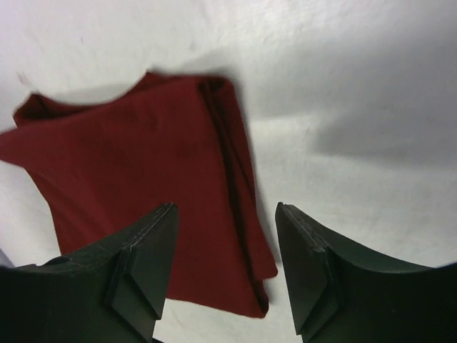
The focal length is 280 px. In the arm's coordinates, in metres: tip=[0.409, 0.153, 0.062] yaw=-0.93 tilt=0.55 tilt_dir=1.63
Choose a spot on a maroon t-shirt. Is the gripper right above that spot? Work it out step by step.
Maroon t-shirt: pixel (143, 179)
Going straight down, the gripper lands at: (259, 158)
Offset right in the image ≈ -0.094 m
Offset up in the image ≈ -0.037 m
Image right, in the arm's axes = (cos(yaw), sin(yaw)) = (cos(-0.93), sin(-0.93)) = (0.598, -0.802)
Image up, in the arm's axes = (-sin(yaw), cos(yaw)) = (0.802, 0.598)
Move = offset right * image right + offset up * image up = -0.094 * (0.598, -0.802) + (-0.037) * (0.802, 0.598) = (-0.086, 0.053) m
New position = tip + move = (0.409, 0.153) + (-0.086, 0.053) = (0.323, 0.206) m
Distance to move = sqrt((-0.086)^2 + 0.053^2) = 0.101 m
Lined up (within 0.02 m)? 0.101 >= 0.02, so no
